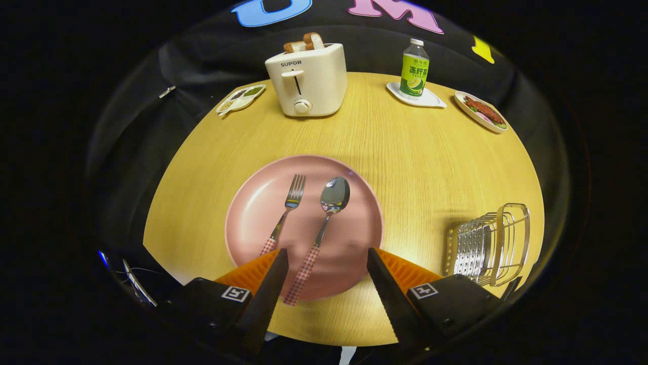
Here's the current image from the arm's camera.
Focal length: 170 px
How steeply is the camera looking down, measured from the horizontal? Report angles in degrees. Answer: 61 deg
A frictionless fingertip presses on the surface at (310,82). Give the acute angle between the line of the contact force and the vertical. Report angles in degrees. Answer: 86 deg
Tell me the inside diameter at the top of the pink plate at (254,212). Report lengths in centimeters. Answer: 19.4 cm
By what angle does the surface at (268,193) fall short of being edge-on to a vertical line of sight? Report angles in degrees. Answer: 85 deg
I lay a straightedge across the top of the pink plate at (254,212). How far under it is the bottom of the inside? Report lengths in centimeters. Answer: 1.6 cm
